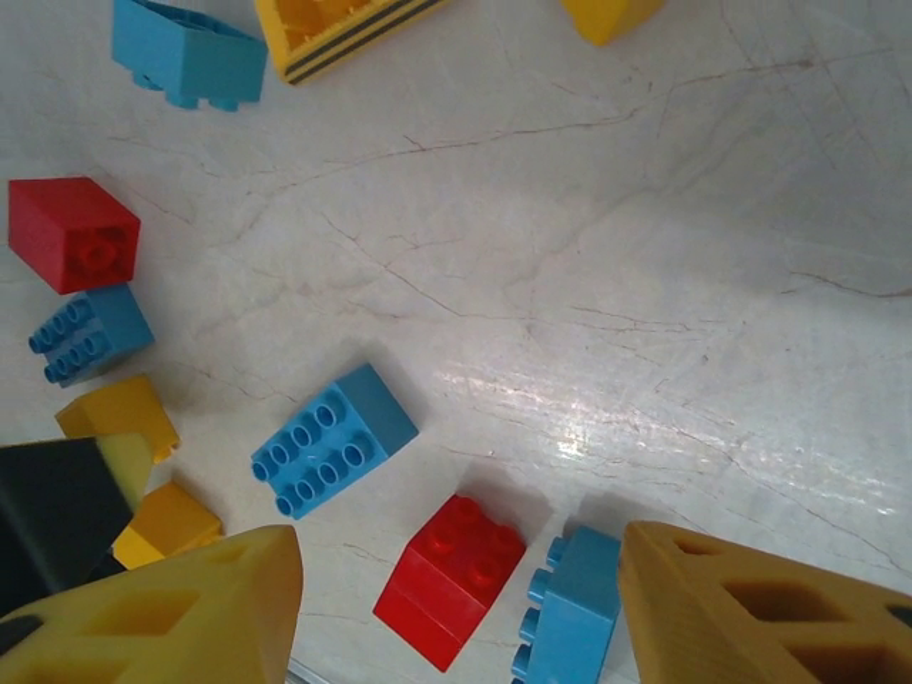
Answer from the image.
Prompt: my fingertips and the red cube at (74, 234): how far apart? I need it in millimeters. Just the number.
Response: 213

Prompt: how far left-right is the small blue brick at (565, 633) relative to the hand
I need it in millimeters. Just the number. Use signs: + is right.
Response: +30

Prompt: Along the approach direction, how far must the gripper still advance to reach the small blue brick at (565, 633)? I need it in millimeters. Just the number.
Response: 35

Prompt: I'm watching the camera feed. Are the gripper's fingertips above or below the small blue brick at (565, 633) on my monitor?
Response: above

